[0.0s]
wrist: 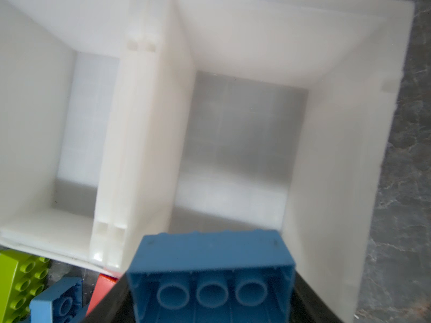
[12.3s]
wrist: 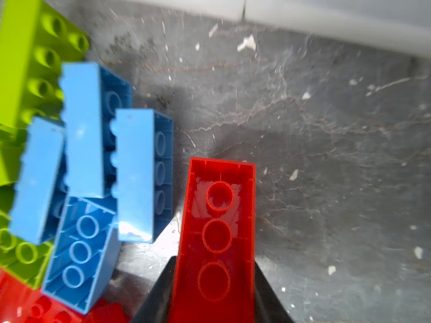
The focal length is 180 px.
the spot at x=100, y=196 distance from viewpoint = 9 centimeters
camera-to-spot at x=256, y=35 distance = 11 centimeters
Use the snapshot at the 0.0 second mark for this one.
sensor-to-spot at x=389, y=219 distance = 15 centimeters
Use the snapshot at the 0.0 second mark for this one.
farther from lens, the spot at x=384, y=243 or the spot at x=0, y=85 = The spot at x=384, y=243
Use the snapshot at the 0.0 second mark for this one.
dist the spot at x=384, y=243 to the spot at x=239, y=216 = 12 centimeters
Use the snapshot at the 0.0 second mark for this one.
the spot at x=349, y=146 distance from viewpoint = 9 centimeters
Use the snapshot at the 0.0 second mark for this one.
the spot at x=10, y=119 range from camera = 13 centimeters
